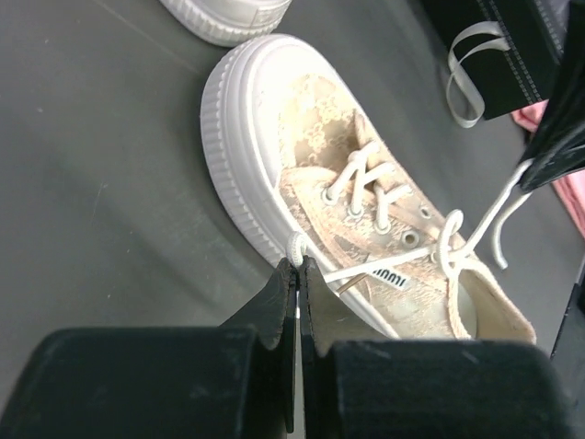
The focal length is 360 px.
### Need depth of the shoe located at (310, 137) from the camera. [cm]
About 20.0 cm

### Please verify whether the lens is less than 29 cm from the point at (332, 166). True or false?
True

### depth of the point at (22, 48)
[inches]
About 6.6 in

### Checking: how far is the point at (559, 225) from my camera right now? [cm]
About 42.3 cm

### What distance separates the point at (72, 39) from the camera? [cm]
About 17.8 cm

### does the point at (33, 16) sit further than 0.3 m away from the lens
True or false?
False

